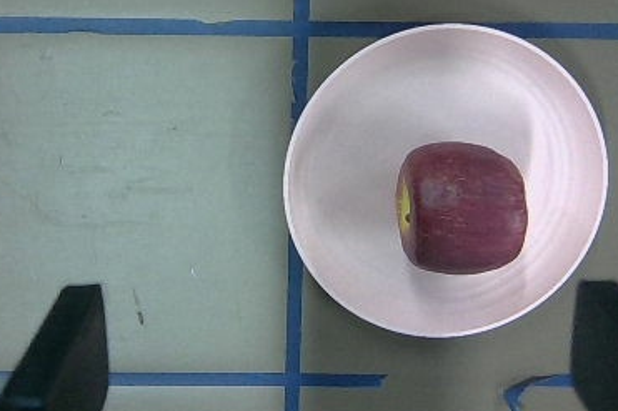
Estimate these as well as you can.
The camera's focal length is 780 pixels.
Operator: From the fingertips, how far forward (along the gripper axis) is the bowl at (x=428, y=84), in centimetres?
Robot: 33.1 cm
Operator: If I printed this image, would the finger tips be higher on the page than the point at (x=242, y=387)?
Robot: yes
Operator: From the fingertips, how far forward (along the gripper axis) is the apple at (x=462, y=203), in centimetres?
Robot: 25.3 cm
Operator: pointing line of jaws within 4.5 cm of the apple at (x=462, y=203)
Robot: no
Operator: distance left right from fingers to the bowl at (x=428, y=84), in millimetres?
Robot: right: 72 mm
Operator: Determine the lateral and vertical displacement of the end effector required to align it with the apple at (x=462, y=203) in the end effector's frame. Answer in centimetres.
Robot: right: 7.9 cm, down: 6.3 cm
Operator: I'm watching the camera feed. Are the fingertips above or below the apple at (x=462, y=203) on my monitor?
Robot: below
